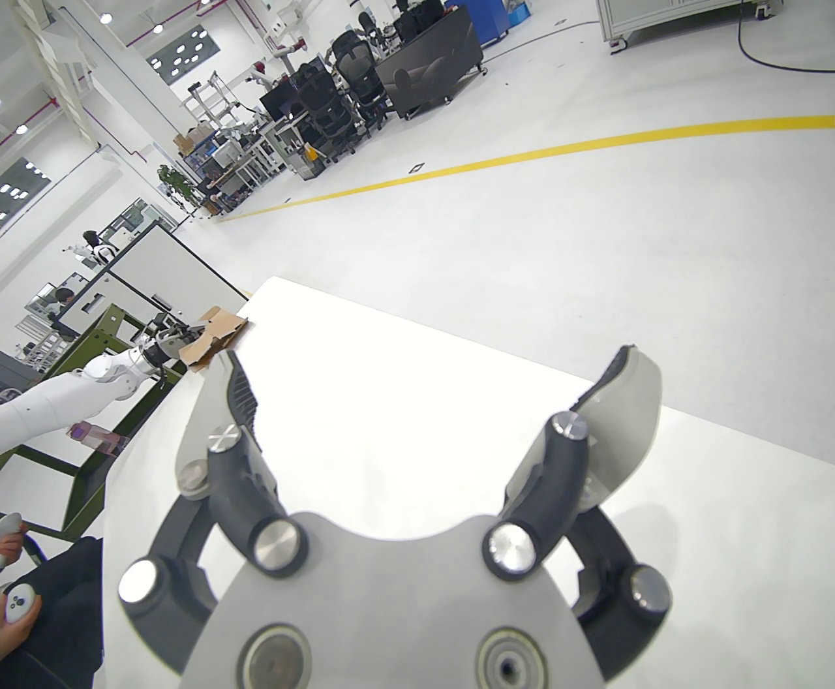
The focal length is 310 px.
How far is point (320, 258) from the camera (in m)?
2.198
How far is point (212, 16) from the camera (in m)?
5.134
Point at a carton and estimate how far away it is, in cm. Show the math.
Location: (212, 335)
Edges: (183, 362), (232, 314)
Span in pixels = sqrt((232 - 183)^2 + (362 - 314)^2) = 69 px
Real span ≈ 14.7 cm
Depth = focal length * real span / span in pixels = 310 * 14.7 / 69 = 66.0 cm
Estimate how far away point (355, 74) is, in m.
2.845
